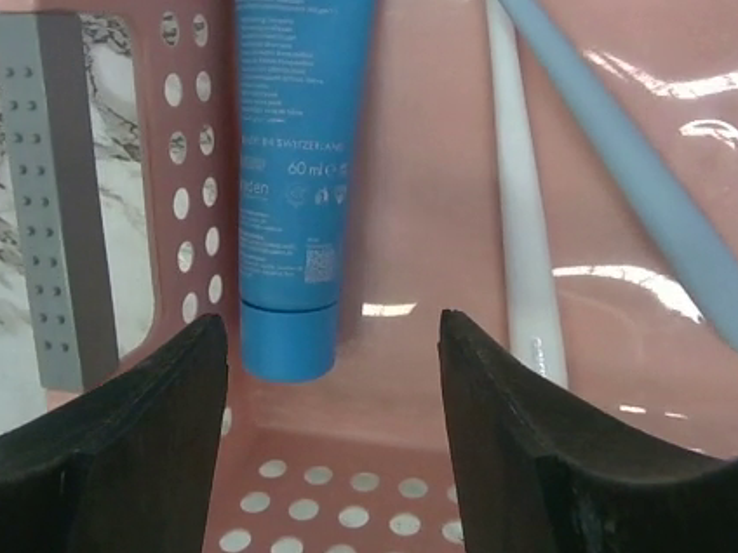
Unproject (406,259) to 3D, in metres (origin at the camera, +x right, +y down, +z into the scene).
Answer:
(0.011, -0.005, 0.207)

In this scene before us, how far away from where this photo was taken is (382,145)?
0.649ft

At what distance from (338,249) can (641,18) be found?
10.2cm

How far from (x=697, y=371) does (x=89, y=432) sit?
0.578 ft

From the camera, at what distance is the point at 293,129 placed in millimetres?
180

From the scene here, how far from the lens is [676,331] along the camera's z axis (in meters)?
0.199

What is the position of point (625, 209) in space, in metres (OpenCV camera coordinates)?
(0.071, -0.019, 0.190)

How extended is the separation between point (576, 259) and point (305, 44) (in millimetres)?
97

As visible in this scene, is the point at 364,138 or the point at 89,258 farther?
the point at 364,138

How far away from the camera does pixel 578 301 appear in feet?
0.660

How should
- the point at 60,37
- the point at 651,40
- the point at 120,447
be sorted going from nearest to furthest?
the point at 120,447
the point at 60,37
the point at 651,40

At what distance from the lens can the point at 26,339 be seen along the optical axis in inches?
9.91

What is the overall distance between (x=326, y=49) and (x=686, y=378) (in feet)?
0.461

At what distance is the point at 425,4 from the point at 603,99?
2.14 inches

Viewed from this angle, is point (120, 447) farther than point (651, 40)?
No

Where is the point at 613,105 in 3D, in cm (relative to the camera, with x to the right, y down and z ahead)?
(6.2, -4.3, 17.0)

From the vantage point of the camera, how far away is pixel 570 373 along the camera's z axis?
8.22 inches

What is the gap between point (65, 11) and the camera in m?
0.129

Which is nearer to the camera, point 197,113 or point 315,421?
point 197,113

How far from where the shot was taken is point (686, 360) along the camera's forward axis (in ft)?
0.660

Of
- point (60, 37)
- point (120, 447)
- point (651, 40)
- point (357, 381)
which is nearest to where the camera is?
point (120, 447)

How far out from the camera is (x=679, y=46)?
0.572 ft
